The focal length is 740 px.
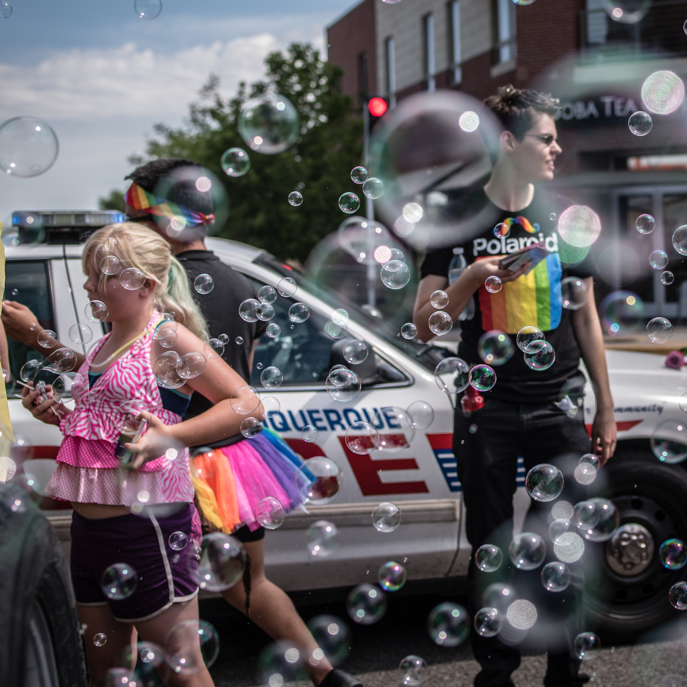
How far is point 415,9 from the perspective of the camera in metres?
18.1

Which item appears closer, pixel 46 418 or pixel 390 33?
pixel 46 418

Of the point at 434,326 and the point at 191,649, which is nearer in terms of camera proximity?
the point at 191,649

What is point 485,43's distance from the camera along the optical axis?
15430 mm

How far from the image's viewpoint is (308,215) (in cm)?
1173

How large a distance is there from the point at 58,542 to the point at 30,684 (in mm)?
291

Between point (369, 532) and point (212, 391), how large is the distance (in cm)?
115

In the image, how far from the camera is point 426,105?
45.4 ft

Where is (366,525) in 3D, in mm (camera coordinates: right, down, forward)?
(90, 707, 2887)

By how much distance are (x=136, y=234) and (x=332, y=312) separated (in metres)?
1.14

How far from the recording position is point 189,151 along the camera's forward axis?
67.3 ft

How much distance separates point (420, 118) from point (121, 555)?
1021 centimetres

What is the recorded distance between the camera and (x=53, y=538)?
1527mm

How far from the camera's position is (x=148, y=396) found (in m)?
1.93

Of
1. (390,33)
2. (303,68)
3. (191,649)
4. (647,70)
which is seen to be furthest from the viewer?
(390,33)

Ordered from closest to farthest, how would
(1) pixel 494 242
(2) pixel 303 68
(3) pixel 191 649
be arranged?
(3) pixel 191 649
(1) pixel 494 242
(2) pixel 303 68

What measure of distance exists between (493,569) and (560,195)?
4.39 feet

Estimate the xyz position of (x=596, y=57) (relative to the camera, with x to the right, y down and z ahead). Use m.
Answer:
(4.62, -5.24, 13.58)

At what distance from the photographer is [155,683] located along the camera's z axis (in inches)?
95.1

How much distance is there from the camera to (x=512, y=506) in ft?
8.34

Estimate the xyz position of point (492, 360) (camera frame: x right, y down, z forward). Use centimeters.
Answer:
(49, 6, 246)

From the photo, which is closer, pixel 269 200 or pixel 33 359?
pixel 33 359

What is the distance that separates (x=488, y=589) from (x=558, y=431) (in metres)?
0.59
